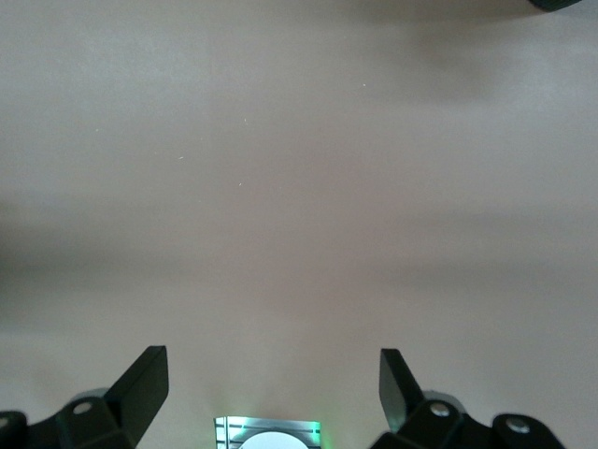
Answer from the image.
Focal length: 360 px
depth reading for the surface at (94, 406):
0.11 m.
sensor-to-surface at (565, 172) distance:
0.52 m.
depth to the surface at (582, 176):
0.52 m.
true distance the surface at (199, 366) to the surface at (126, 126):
0.42 m.
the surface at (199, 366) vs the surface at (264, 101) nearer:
The surface at (264, 101).
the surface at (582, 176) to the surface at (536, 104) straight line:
0.13 m.
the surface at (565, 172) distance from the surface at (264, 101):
0.45 m.
